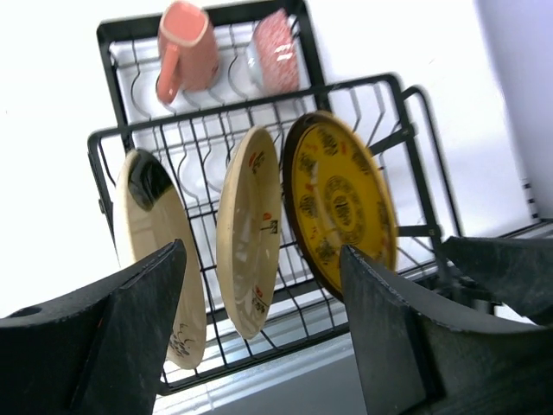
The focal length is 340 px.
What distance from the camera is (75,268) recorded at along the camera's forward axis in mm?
466

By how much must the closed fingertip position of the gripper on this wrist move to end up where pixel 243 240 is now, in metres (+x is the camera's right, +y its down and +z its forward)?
(-0.020, 0.007, 0.122)

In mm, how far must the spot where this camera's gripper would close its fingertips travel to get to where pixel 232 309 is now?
63

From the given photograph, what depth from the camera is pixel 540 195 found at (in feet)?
2.12

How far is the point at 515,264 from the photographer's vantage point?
0.18m

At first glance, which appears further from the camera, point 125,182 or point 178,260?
point 125,182

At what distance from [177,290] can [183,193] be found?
14.27 inches

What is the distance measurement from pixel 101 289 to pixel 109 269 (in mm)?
430

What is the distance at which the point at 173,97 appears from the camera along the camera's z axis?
437mm

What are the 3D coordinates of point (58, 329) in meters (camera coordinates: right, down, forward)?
(-0.042, 0.023, 0.064)

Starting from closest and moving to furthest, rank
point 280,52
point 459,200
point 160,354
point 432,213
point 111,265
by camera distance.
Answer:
point 160,354 → point 432,213 → point 280,52 → point 111,265 → point 459,200

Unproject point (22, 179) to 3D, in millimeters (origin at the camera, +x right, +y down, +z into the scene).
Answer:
(-345, -41, 458)

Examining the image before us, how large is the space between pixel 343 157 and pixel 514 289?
13.1 cm

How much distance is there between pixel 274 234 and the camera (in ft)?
1.04

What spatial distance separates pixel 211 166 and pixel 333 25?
0.32m

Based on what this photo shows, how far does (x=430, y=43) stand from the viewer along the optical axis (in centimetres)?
59.8

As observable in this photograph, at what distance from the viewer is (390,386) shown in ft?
0.28

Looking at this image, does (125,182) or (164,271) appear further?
(125,182)

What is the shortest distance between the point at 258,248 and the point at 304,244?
1.83 inches

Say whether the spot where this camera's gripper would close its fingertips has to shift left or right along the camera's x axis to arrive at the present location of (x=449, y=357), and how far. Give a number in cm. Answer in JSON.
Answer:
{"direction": "right", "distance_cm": 3.5}

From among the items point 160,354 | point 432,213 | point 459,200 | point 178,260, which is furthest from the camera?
point 459,200

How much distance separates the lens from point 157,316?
0.381 ft

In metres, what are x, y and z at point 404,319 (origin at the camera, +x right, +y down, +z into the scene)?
(0.029, 0.025, 0.075)

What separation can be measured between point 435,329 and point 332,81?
1.805ft

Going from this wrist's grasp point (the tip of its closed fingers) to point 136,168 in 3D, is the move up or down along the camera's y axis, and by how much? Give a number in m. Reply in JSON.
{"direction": "up", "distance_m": 0.045}

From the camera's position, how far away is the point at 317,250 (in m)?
0.31

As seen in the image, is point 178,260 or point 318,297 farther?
point 318,297
